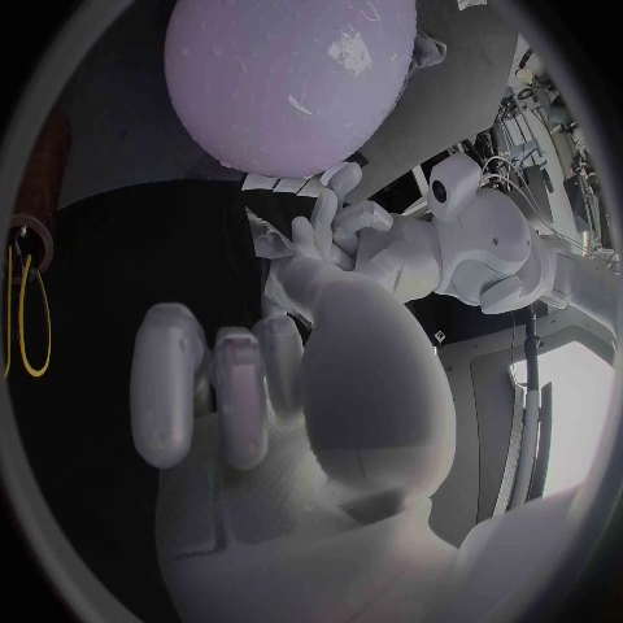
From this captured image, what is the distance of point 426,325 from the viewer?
2436 mm

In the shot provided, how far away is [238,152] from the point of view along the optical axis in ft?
0.271

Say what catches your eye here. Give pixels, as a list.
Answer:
- scissors (26, 310)
- balloon (292, 79)

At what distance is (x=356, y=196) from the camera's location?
1.957 ft

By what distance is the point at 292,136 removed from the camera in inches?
2.98

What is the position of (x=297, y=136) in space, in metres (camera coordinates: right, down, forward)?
(-0.005, -0.075, 0.076)

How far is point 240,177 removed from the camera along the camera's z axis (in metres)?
0.280

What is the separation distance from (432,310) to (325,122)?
300.0cm

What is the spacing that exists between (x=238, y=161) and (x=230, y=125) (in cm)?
2.7

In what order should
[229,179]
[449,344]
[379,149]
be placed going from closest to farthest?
[229,179] → [379,149] → [449,344]

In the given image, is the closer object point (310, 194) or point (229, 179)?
point (229, 179)

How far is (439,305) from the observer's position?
2.246m

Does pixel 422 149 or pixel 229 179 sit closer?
pixel 229 179

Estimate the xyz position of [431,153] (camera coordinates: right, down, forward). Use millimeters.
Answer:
(427, -433, 413)

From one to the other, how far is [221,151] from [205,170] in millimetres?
208

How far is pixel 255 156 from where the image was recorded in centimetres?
8.6

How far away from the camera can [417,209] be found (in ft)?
4.315
